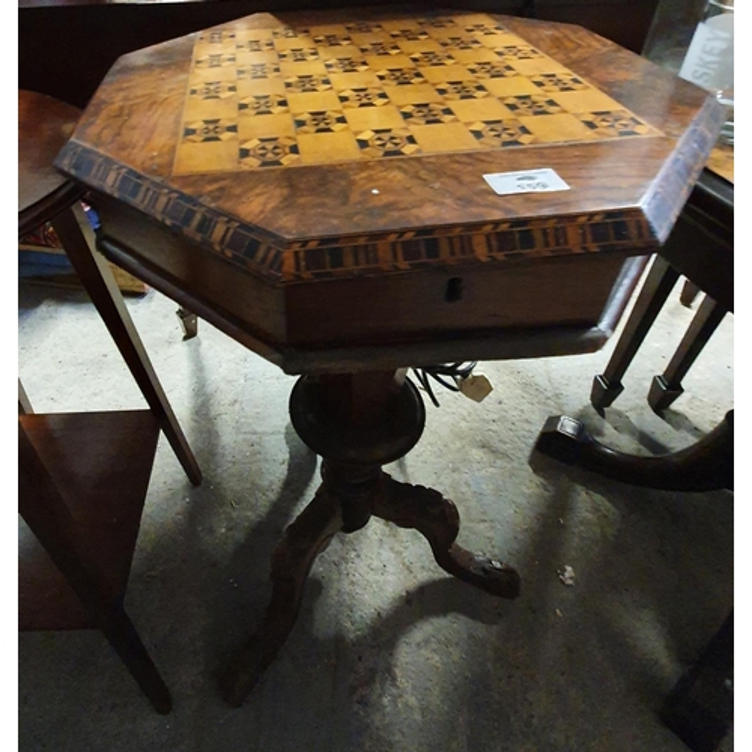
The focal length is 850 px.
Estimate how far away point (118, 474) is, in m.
0.817
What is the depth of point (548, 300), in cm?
54.8
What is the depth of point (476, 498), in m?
0.992
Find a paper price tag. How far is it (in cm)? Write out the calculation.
Pixel: (527, 182)
Endpoints: (486, 181), (564, 182)
Size in the image = sqrt((564 - 486)^2 + (182 - 181)^2) = 78 px
Real size: about 4.9 cm
Depth = focal length * real size / size in the image = 850 * 4.9 / 78 = 53.4 cm
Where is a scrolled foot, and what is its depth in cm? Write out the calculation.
Pixel: (641, 468)
Endpoints: (536, 445), (733, 468)
Size in the image = sqrt((733 - 536)^2 + (468 - 445)^2) = 198 px
Real size: about 22.5 cm
Depth = focal length * real size / size in the image = 850 * 22.5 / 198 = 96.6 cm
